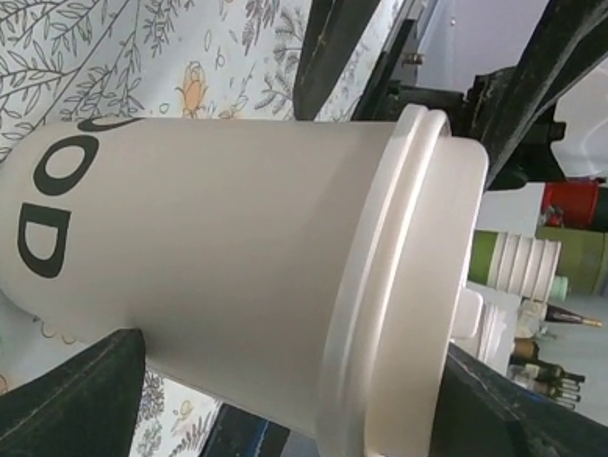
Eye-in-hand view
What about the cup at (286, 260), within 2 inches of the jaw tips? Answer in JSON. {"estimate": true}
